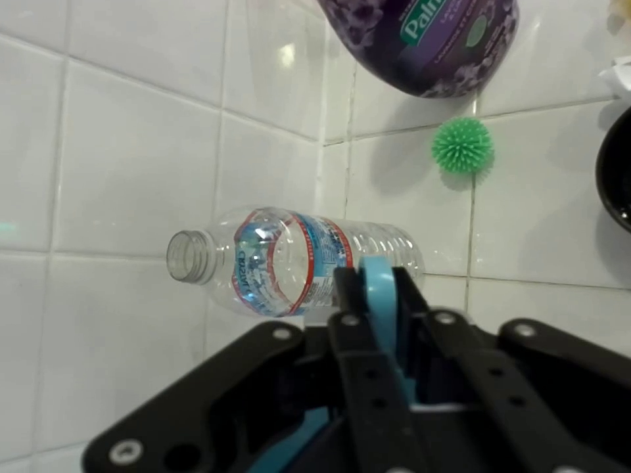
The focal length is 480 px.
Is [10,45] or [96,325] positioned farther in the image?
[96,325]

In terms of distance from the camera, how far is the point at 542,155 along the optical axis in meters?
0.319

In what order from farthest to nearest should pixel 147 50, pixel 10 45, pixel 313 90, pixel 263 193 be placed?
pixel 313 90
pixel 263 193
pixel 147 50
pixel 10 45

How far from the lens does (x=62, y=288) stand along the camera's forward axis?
0.270 metres

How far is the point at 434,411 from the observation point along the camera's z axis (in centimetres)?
9.7

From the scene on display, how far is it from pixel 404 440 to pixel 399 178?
325mm

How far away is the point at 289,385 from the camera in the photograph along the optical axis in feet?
0.391

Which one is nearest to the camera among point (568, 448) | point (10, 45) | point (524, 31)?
point (568, 448)

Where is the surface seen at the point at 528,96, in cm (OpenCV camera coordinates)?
(14.0, -9.2, 32.8)

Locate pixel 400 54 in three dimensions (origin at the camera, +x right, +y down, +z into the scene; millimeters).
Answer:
(50, -107, 288)

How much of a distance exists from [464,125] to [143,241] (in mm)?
224

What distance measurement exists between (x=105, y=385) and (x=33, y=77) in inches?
7.27

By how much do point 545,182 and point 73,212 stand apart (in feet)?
0.954

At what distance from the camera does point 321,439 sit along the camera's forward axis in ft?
0.290

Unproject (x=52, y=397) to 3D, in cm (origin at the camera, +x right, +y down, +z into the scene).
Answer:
(-15.1, 9.3, 26.7)

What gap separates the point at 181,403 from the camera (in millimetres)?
93

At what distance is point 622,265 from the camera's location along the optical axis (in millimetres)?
285

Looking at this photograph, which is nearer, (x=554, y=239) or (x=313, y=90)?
(x=554, y=239)

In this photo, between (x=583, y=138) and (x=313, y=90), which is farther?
(x=313, y=90)

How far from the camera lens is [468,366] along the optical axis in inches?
3.97

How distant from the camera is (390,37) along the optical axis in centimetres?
27.5

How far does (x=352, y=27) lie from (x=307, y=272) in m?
0.136

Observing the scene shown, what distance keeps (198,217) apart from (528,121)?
23.3cm
